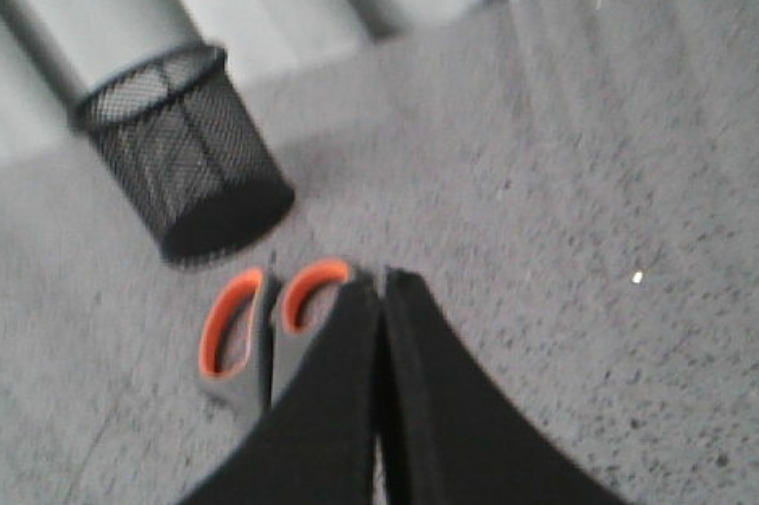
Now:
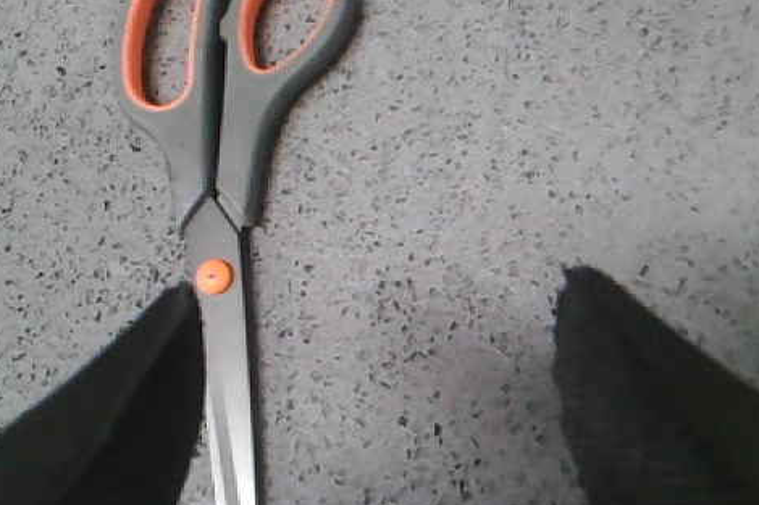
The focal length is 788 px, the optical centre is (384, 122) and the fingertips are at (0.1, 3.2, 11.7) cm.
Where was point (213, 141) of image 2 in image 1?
[267, 384]
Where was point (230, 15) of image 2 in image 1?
[276, 307]
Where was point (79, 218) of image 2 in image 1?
[166, 477]
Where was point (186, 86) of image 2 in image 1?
[246, 354]
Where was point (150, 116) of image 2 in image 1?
[221, 384]
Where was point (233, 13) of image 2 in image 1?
[279, 304]
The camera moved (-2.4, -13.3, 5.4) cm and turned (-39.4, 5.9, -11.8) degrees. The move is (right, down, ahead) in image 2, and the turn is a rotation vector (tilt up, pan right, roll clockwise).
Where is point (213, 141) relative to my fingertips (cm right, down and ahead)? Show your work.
Match in image 1: (267, 384)
Lens distortion: small
Corrected for the turn = (267, 384) rotated by (39.4, -5.9, 11.8) degrees = (181, -219)
Shift in y = -219 - 141 = -360 px
Pixels from centre = -219 - 122 = -341 px
Depth = (focal length * move down - pixels from centre * move ahead) / shift = (788 * (-13.3) - (-341) * 5.4) / (-360) = (-10480.4 - (-1841.4)) / (-360) = -8639 / (-360) = 24.0 cm
Right of the camera = (x - centre x) * depth / focal length = (213 - 384) * 24.0 / 788 = -5.2 cm
Down from the camera = (y - centre y) * depth / focal length = (141 - 122) * 24.0 / 788 = 0.6 cm
Offset = (right, down, depth) - fingertips = (-5.2, 0.6, 24.0) - (0.1, 3.2, 11.7) = (-5.3, -2.6, 12.3) cm
Between the fingers? no
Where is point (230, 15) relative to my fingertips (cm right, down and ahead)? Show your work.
Match in image 1: (276, 307)
Lens distortion: small
Corrected for the turn = (276, 307) rotated by (39.4, -5.9, 11.8) degrees = (197, -305)
Shift in y = -305 - 15 = -320 px
Pixels from centre = -305 - 122 = -427 px
Depth = (focal length * move down - pixels from centre * move ahead) / shift = (788 * (-13.3) - (-427) * 5.4) / (-320) = (-10480.4 - (-2305.8)) / (-320) = -8174.6 / (-320) = 25.5 cm
Right of the camera = (x - centre x) * depth / focal length = (230 - 384) * 25.5 / 788 = -5.0 cm
Down from the camera = (y - centre y) * depth / focal length = (15 - 122) * 25.5 / 788 = -3.5 cm
Offset = (right, down, depth) - fingertips = (-5.0, -3.5, 25.5) - (0.1, 3.2, 11.7) = (-5.1, -6.7, 13.8) cm
Between the fingers? no
